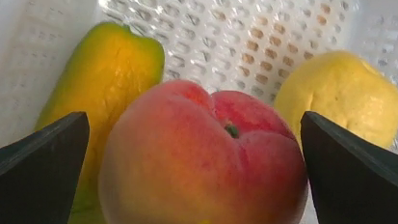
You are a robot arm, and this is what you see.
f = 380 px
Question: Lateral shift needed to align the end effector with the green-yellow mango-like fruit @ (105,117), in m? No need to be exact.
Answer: left by 0.04

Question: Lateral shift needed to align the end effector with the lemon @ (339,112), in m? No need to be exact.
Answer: right by 0.08

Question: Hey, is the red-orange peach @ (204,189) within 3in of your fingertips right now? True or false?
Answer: True.

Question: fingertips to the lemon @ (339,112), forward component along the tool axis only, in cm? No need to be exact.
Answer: 4

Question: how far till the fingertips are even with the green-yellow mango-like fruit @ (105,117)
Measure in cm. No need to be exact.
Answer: 2

